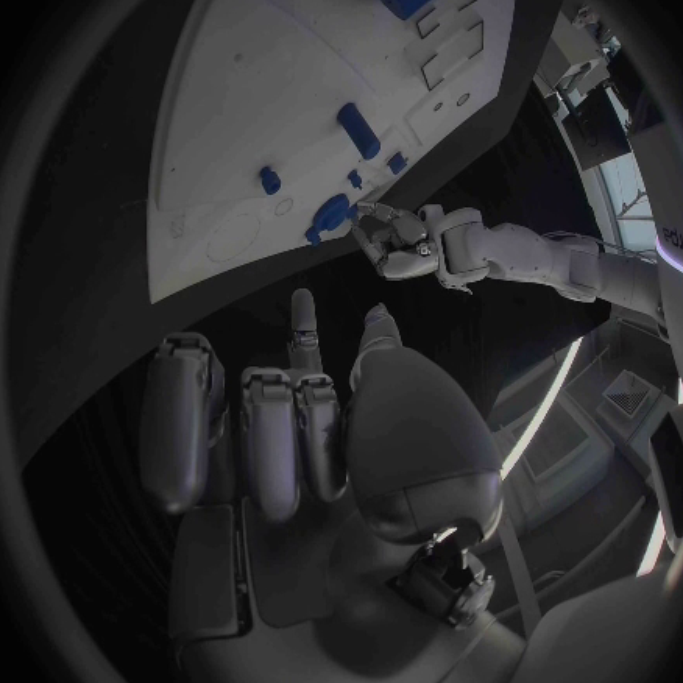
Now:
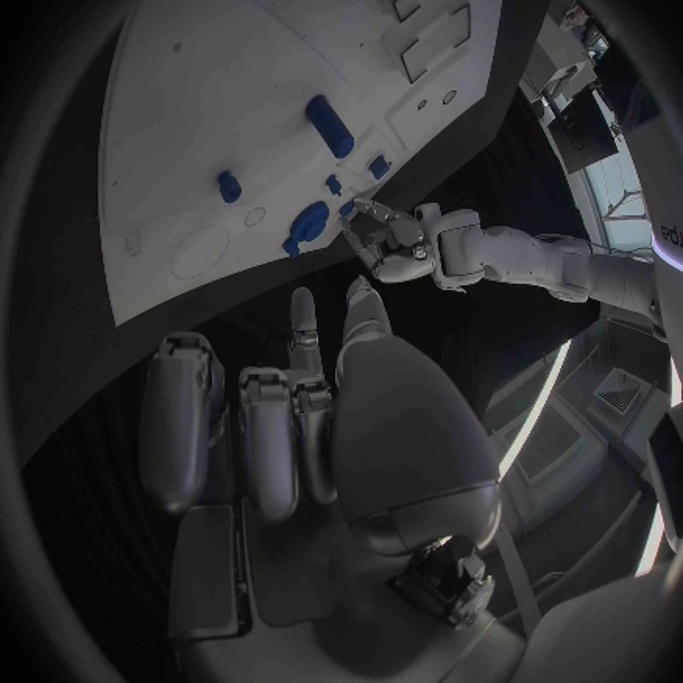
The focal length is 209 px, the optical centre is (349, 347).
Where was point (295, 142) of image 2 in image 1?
[326, 142]
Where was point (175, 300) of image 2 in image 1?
[205, 281]
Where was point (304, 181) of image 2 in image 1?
[329, 175]
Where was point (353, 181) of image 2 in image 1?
[372, 176]
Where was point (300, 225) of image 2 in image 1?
[322, 215]
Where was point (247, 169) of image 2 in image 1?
[285, 165]
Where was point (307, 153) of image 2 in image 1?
[336, 152]
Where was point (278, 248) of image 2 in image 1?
[301, 236]
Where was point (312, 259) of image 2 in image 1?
[330, 248]
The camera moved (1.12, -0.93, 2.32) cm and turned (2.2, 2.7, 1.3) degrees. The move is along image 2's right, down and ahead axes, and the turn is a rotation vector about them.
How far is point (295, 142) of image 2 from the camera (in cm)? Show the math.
In image 1: (326, 142)
Lens distortion: too large to triangulate
Depth ~ 12.8 cm
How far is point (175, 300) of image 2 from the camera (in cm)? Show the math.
In image 1: (205, 281)
Lens distortion: too large to triangulate
Depth ~ 19.5 cm
